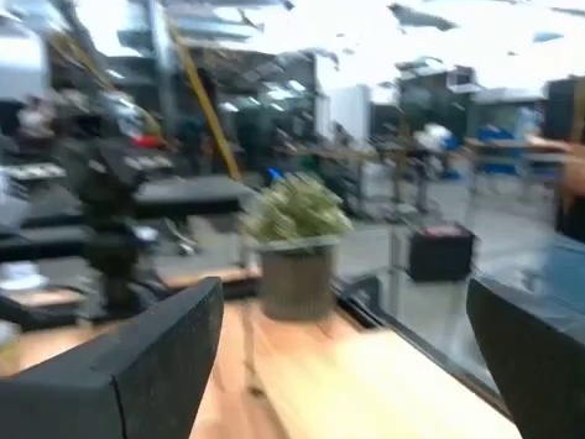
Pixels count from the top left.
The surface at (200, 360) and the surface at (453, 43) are 5.12 m apart.
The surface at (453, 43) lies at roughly 4.42 m from the camera.
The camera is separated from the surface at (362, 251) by 3.46 m.
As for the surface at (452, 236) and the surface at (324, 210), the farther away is the surface at (452, 236).
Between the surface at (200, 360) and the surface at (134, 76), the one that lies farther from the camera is the surface at (134, 76).
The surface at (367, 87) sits 4.55 m from the camera.
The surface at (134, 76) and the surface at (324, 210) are 4.17 m apart.
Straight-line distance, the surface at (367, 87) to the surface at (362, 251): 2.12 m.
